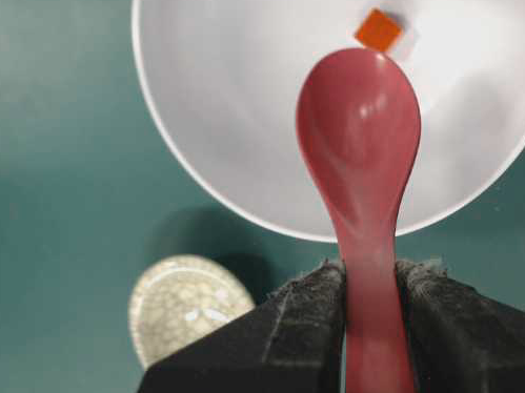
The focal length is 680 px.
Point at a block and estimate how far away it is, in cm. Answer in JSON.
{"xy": [379, 28], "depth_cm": 28.2}
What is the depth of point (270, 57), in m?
0.299
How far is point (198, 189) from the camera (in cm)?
33.7
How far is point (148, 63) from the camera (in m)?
0.258
